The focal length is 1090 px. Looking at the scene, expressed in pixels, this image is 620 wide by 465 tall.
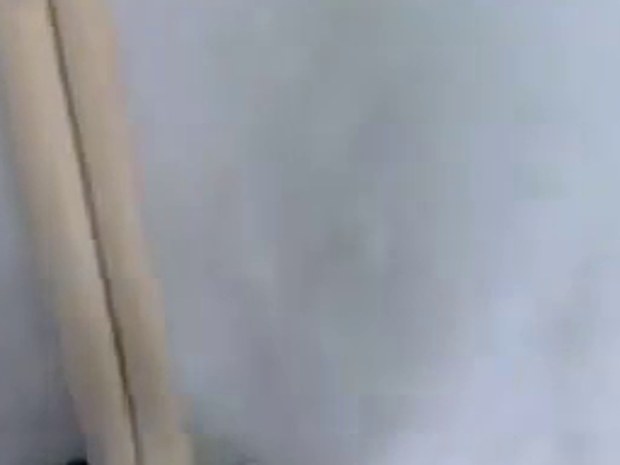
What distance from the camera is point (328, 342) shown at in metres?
0.132

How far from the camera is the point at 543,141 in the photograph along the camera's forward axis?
0.131 m

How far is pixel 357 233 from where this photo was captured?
12.9cm

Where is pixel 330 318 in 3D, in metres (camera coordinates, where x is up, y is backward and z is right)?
(-0.010, -0.131, 0.002)

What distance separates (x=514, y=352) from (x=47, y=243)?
0.191 ft

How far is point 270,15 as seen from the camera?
0.121 meters

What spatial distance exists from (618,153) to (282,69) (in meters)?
0.041

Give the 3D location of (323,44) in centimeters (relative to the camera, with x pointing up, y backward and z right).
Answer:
(2.0, -12.3, 0.1)

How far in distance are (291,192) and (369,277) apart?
14 millimetres

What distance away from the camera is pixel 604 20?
0.129 meters

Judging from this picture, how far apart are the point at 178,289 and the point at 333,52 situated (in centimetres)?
3.2

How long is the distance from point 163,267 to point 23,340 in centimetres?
1.9

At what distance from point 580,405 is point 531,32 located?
46 mm

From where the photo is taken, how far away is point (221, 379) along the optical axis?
130mm

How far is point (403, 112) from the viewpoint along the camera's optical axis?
12.7 centimetres

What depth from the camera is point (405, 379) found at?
5.33 inches

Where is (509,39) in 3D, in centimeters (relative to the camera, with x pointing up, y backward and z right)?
(2.1, -12.7, 2.2)

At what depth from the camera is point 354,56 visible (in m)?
0.124
